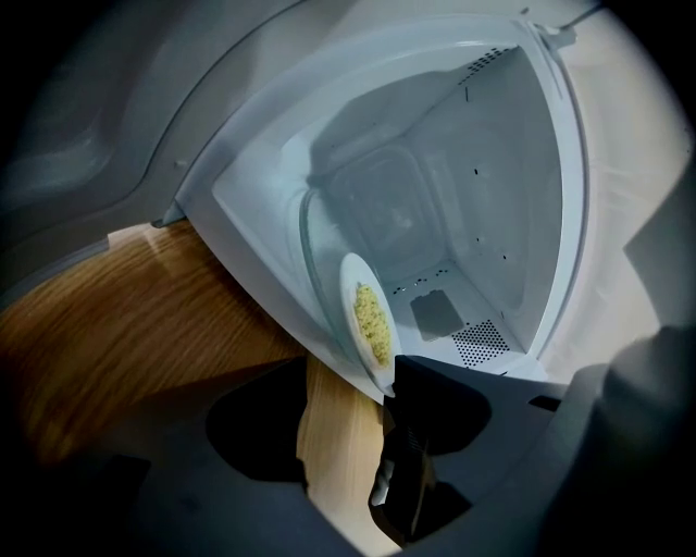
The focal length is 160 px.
front-most of the spot at pixel (x=409, y=354), the spot at pixel (x=364, y=411)	The spot at pixel (x=364, y=411).
camera proximity the spot at pixel (x=447, y=224) vs the spot at pixel (x=447, y=339)	The spot at pixel (x=447, y=339).
the spot at pixel (x=458, y=176) distance to camera	184 millimeters.
larger camera distance the spot at pixel (x=266, y=295) or the spot at pixel (x=457, y=229)	The spot at pixel (x=457, y=229).
Euclidean the spot at pixel (x=457, y=229)–the spot at pixel (x=447, y=339)	191 millimeters.
